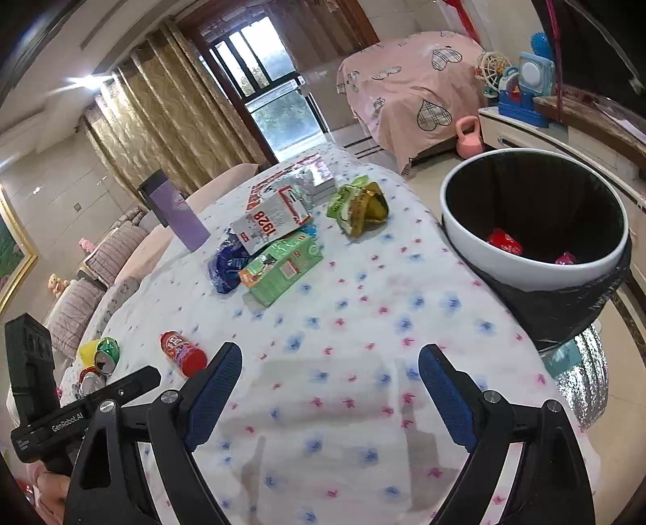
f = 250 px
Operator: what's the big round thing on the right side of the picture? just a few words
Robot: a white-rimmed trash bin
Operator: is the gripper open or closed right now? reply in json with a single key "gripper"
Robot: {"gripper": "open"}
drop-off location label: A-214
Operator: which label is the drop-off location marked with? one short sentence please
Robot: the drop-off location is labeled A-214.
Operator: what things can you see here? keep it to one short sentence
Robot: there's a table with a patterned cloth, some boxes, cans, a purple bottle and crumpled wrappers, plus a trash bin, a sofa and curtains.
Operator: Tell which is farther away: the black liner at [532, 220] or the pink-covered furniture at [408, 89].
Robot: The pink-covered furniture
